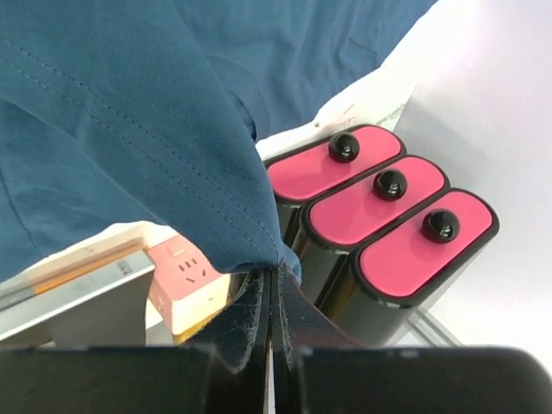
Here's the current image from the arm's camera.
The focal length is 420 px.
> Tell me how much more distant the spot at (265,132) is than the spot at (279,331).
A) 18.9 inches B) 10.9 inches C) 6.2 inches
B
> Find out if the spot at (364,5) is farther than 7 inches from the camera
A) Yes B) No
A
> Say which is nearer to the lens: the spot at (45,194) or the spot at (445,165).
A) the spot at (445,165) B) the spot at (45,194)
B
